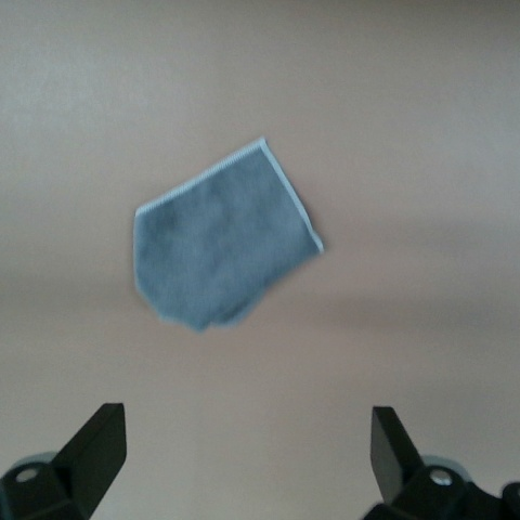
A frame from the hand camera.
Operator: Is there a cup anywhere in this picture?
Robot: No, there is no cup in view.
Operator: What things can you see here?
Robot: A blue cloth, a plain pale surface and black gripper fingers
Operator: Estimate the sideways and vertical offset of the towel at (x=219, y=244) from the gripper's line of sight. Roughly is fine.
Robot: left 2 in / up 2 in
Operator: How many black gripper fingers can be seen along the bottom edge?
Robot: Two gripper fingers
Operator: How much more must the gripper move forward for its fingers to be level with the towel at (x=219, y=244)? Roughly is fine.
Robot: 12 in
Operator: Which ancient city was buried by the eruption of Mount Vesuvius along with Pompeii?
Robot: Herculaneum was also buried by the eruption in AD 79.
